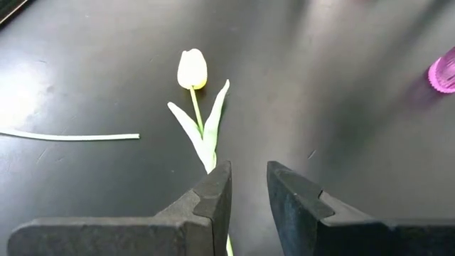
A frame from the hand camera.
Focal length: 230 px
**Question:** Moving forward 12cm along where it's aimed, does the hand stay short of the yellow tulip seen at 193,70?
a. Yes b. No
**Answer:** a

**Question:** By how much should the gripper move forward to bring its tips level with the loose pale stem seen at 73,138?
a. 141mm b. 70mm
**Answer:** a

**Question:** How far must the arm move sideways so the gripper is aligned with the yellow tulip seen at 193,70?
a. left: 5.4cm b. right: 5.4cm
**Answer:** a

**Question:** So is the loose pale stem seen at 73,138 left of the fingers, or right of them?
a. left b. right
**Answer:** a

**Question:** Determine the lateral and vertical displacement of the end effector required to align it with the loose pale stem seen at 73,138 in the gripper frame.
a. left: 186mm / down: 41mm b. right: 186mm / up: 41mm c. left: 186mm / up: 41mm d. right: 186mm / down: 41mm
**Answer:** a

